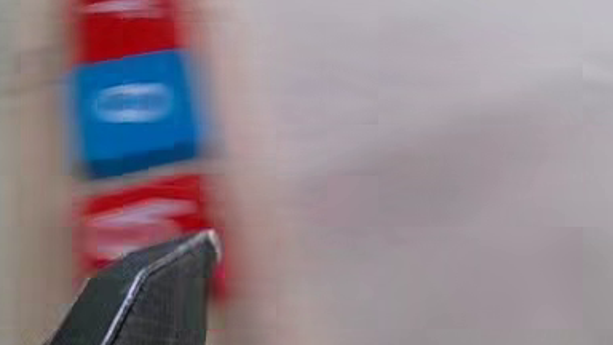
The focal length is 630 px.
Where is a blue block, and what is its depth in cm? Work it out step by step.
Pixel: (134, 114)
Endpoints: (74, 124), (194, 103)
Size in pixels = sqrt((194 - 74)^2 + (124 - 103)^2) = 122 px
Actual size: about 3.1 cm
Depth = focal length * actual size / size in pixels = 630 * 3.1 / 122 = 16.0 cm
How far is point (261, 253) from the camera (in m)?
0.155
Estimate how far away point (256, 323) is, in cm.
14.6
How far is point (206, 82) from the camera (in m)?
0.180
